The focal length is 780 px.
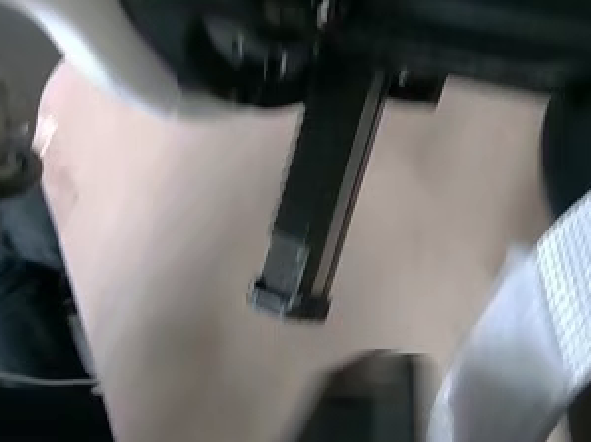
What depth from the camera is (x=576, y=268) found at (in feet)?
0.239

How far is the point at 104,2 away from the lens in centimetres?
12.3

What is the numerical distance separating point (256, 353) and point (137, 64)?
0.115 metres

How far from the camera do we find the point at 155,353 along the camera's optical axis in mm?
284

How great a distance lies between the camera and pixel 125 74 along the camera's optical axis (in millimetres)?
134

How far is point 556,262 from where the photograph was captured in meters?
0.074

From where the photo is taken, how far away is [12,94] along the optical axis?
0.656 ft

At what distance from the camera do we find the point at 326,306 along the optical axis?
14.5 centimetres

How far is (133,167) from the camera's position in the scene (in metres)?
0.353

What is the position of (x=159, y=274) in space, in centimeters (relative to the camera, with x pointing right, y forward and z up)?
(-5.0, 30.1, -2.1)

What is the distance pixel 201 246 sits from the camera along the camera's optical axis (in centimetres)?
27.8

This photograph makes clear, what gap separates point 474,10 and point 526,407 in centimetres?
5.4

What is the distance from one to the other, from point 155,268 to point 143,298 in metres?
0.013

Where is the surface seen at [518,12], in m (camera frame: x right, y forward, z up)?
(0.028, 0.099, 0.027)

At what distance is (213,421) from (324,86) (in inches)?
5.30

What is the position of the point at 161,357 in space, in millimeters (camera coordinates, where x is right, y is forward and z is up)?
(-47, 280, -49)
